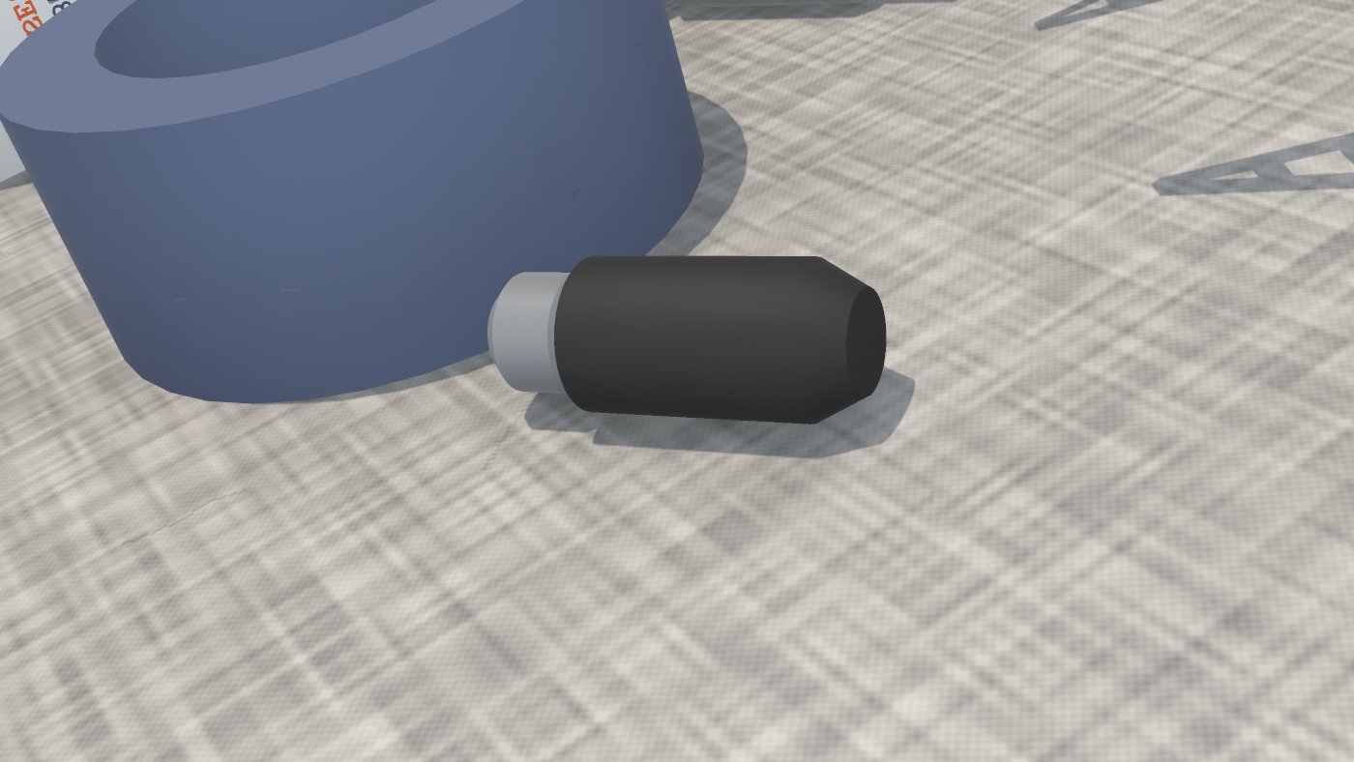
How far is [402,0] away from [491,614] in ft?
0.51

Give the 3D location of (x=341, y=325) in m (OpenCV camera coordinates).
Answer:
(-0.050, -0.008, 0.243)

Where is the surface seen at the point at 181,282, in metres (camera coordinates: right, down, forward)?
(-0.075, -0.015, 0.244)

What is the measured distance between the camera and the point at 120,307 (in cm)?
25.9

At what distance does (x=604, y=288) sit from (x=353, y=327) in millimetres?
50

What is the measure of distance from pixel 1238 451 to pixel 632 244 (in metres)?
0.11

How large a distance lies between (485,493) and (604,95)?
68 mm

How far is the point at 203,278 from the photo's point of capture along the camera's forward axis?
0.794ft

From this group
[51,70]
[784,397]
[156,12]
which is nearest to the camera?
[784,397]

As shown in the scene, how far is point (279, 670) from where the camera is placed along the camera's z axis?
19.8 cm

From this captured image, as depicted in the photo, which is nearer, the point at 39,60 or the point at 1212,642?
the point at 1212,642

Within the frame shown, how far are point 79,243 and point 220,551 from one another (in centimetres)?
6.4

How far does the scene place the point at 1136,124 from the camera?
0.26 metres

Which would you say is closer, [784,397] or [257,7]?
[784,397]

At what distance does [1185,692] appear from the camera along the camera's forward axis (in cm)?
16.0

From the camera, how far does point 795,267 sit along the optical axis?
20.4 centimetres

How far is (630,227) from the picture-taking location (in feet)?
0.85

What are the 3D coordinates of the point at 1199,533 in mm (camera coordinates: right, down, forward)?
(57, 17, 178)

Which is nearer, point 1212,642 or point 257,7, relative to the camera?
point 1212,642

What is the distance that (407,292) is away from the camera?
0.794ft

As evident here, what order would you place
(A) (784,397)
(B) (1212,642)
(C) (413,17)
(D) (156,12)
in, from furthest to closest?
1. (D) (156,12)
2. (C) (413,17)
3. (A) (784,397)
4. (B) (1212,642)

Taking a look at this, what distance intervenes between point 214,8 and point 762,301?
15.0 cm

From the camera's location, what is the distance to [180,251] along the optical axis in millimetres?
240
